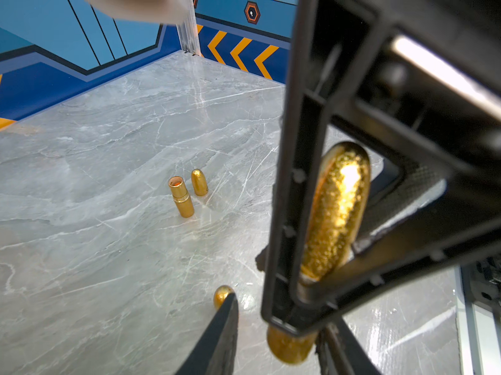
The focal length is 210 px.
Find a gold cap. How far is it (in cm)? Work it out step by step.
Location: (197, 177)
Endpoints: (195, 168), (202, 195)
Span in pixels = sqrt((202 - 195)^2 + (195 - 168)^2) = 28 px
Physical span: about 3.9 cm
Distance from the camera = focal length * physical span / span in pixels = 210 * 3.9 / 28 = 29.2 cm
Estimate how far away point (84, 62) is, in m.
0.46
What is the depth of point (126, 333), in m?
0.20
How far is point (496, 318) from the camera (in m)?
0.24
